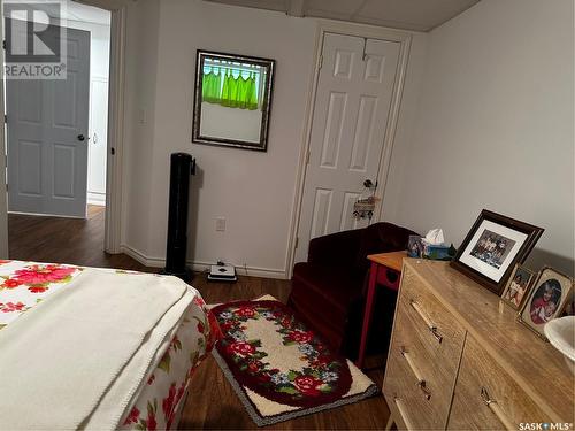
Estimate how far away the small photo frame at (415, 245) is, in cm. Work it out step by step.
Endpoints: (415, 234), (414, 258)
True size: about 12.9 cm
Size in the image = sqrt((415 - 414)^2 + (258 - 234)^2) = 24 px
Focal length: about 370 px
Depth = focal length * true size / size in the image = 370 * 12.9 / 24 = 198.9 cm
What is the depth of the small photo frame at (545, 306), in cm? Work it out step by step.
Endpoints: (561, 273), (532, 330)
True size: about 19.3 cm
Size in the image = sqrt((561 - 532)^2 + (330 - 273)^2) = 64 px
Depth = focal length * true size / size in the image = 370 * 19.3 / 64 = 111.6 cm
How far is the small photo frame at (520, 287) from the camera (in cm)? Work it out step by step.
Endpoints: (527, 268), (509, 305)
True size: about 13.9 cm
Size in the image = sqrt((527 - 509)^2 + (305 - 268)^2) = 41 px
Depth = focal length * true size / size in the image = 370 * 13.9 / 41 = 125.4 cm
